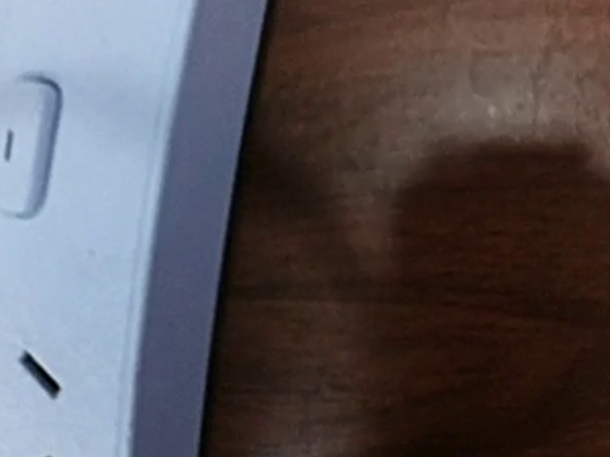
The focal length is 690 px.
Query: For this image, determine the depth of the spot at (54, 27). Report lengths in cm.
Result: 8.7 cm
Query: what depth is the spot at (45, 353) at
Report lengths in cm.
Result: 8.6 cm
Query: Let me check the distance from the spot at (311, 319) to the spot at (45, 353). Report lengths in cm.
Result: 4.0 cm
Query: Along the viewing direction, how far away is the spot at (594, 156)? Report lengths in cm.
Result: 9.3 cm
